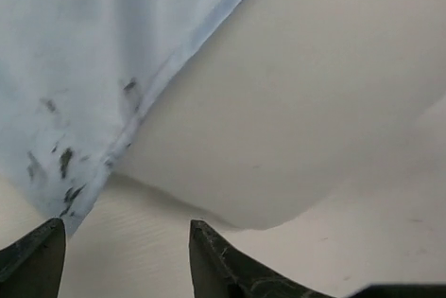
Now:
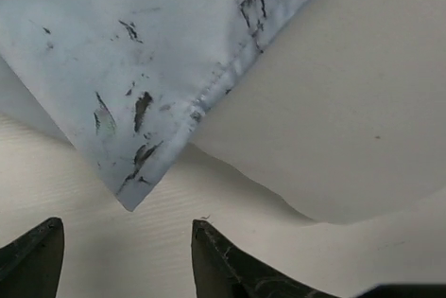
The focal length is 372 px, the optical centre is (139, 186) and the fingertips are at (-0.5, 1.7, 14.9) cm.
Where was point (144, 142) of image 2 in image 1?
[71, 185]
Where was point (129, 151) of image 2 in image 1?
[60, 193]
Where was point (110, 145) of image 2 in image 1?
[43, 190]
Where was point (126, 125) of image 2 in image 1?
[54, 174]
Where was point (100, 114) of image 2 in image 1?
[34, 167]
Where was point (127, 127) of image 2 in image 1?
[55, 175]
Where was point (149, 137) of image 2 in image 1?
[75, 181]
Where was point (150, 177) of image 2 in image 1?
[80, 211]
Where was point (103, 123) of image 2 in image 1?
[36, 174]
